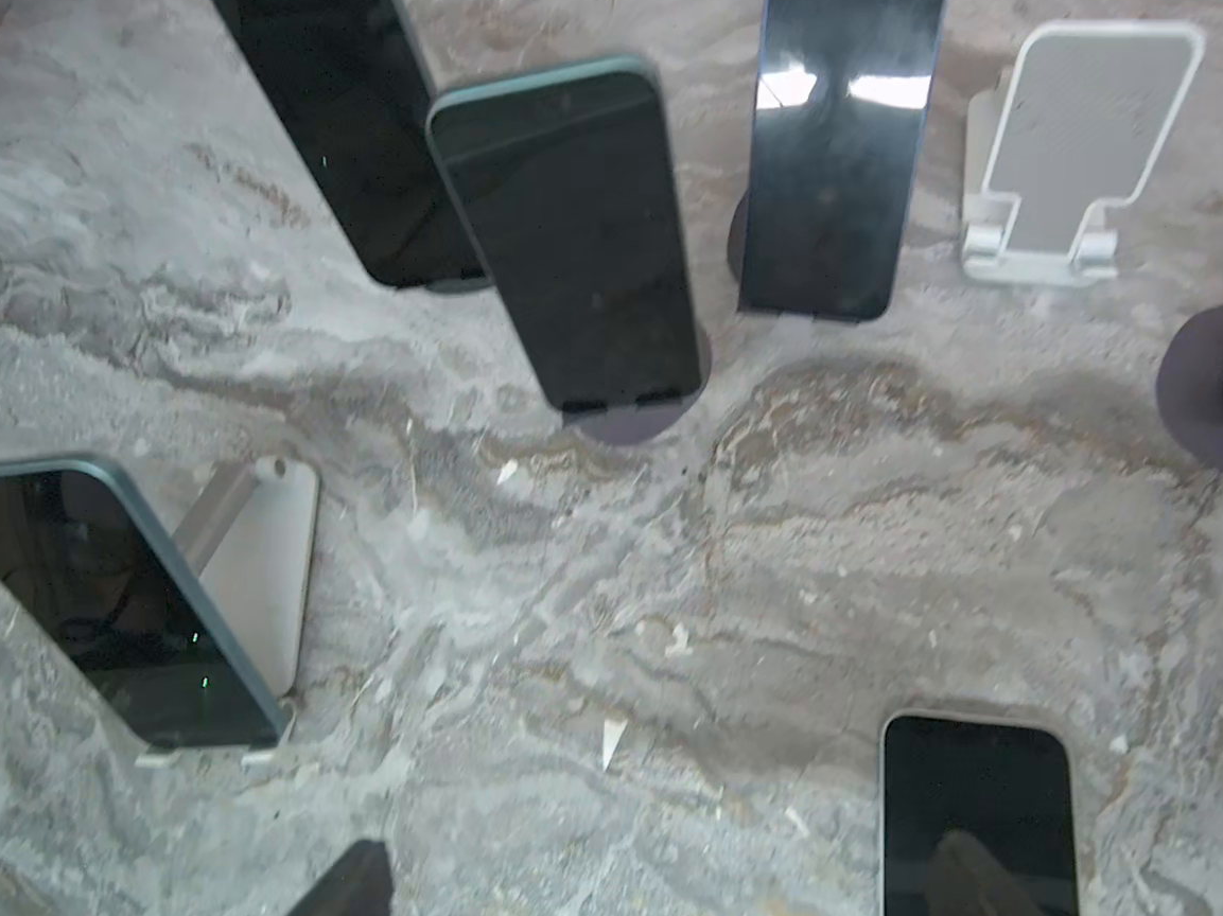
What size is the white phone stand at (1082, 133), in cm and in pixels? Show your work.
Physical size ≈ 10.8 cm
Edges: (1077, 287), (1087, 21)
Size in the image = √((1087 - 1077)² + (287 - 21)²) = 266 px
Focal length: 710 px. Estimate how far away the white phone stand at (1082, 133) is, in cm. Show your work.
Depth = focal length · physical size / size in the image = 710 · 10.8 / 266 = 28.8 cm
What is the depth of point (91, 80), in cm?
50.9
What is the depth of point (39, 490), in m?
0.243
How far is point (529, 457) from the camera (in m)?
0.360
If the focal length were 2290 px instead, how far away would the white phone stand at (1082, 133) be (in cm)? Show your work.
Depth = focal length · physical size / size in the image = 2290 · 10.8 / 266 = 93.0 cm
